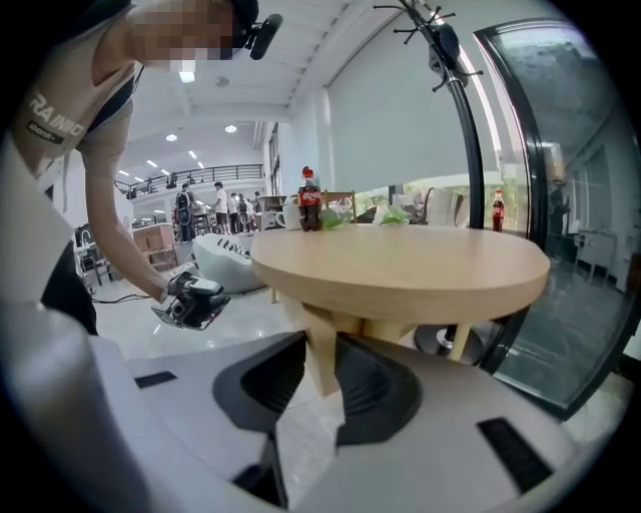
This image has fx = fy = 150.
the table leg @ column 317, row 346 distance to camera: 10 cm
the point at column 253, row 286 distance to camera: 110 cm
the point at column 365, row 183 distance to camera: 143 cm
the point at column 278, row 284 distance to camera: 9 cm
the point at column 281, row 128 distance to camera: 304 cm
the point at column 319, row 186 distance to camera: 188 cm
